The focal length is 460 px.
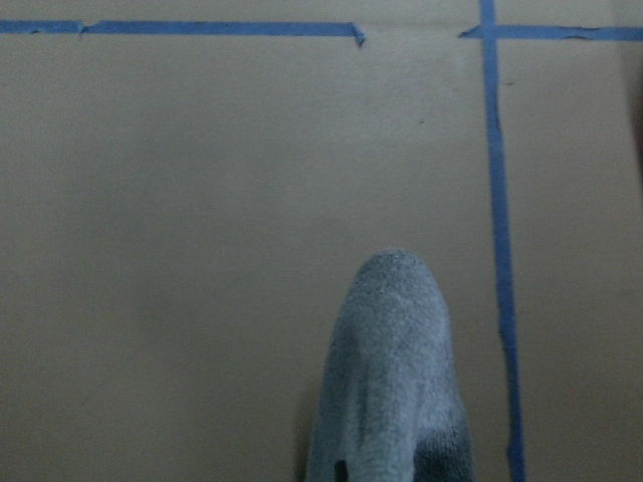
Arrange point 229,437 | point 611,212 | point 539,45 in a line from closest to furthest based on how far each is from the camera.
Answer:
point 229,437, point 611,212, point 539,45

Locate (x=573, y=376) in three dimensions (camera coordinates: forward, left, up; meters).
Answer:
(0.272, -0.147, -0.080)

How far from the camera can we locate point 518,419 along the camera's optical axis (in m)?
0.27

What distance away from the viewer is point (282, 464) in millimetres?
262

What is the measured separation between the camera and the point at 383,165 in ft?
0.96

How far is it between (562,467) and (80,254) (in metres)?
0.31

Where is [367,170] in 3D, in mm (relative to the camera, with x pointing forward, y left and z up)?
(293, -28, 44)

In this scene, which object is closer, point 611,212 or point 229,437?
point 229,437

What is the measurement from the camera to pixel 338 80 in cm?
30.5

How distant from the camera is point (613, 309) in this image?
27.8 centimetres

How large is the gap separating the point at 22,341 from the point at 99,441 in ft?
0.25

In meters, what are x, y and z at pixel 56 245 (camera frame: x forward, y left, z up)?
(0.287, 0.164, -0.004)

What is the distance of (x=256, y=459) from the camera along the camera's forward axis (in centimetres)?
26.3

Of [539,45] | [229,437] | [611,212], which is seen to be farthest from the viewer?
[539,45]

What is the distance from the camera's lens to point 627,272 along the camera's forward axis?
0.922ft

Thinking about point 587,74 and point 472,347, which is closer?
point 472,347

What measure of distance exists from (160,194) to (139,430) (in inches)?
5.54

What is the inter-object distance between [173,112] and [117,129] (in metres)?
0.04

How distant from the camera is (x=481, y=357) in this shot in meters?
0.27

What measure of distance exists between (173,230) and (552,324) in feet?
0.78

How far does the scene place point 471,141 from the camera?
11.67 inches

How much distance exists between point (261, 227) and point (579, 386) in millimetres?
210
